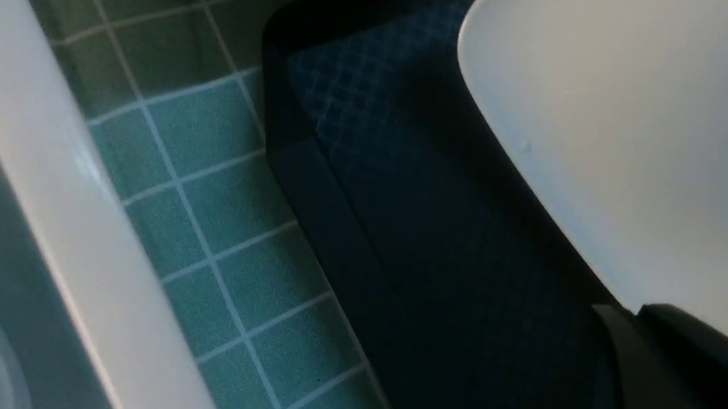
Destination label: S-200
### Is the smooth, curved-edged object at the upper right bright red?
No, the smooth object at the upper right is white or pale grey.

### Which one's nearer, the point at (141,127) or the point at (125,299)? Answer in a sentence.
Depth-wise, of the point at (141,127) and the point at (125,299), the nearer is the point at (125,299).

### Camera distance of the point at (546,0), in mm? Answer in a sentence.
Looking through the camera, the point at (546,0) is about 272 mm away.

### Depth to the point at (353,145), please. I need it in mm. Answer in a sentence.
The camera sees the point at (353,145) at a depth of 314 mm.

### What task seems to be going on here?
Possibly handling a pale, smooth object over a dark tray

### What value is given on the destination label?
The destination label gives S-200.

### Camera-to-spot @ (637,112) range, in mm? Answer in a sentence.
Along the camera's viewing axis, the spot @ (637,112) is 282 mm out.

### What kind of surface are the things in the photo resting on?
They are on a dark green surface marked with a grid of pale lines.

